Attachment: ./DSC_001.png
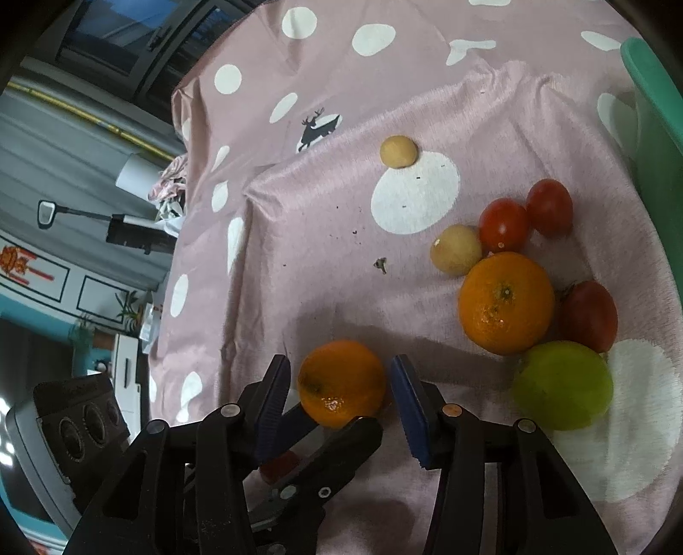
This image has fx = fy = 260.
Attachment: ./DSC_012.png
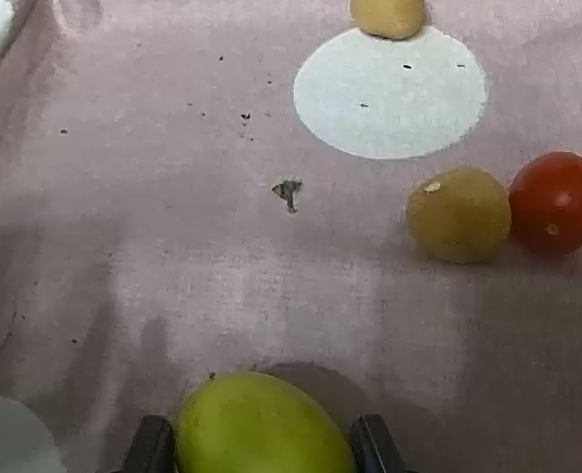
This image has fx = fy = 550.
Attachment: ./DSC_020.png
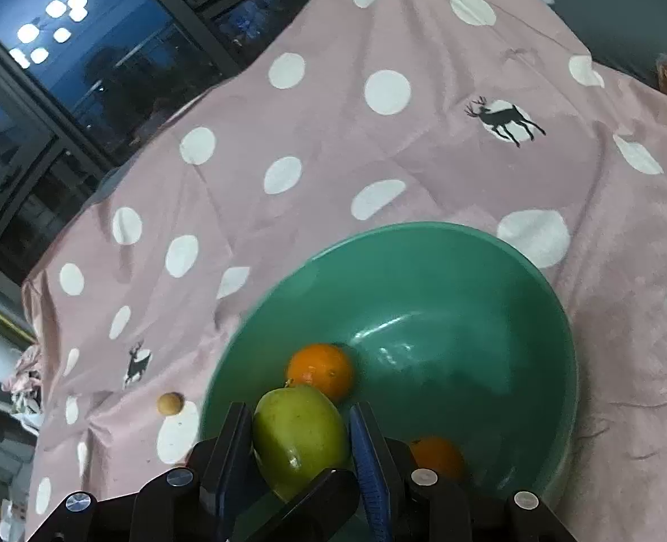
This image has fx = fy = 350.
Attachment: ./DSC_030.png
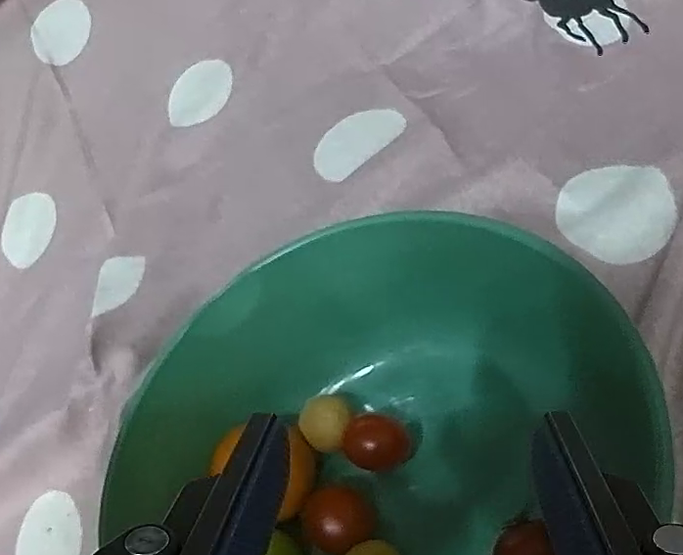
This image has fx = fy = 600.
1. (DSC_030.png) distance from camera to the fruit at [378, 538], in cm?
About 23.7 centimetres.
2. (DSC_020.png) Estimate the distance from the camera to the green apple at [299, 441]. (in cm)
About 10.2 centimetres.
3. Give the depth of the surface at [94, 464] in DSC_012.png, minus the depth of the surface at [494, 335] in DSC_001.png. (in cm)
4.7 centimetres.
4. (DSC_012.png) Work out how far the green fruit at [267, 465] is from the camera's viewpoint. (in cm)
About 9.7 centimetres.
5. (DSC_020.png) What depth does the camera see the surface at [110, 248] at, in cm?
About 57.4 centimetres.
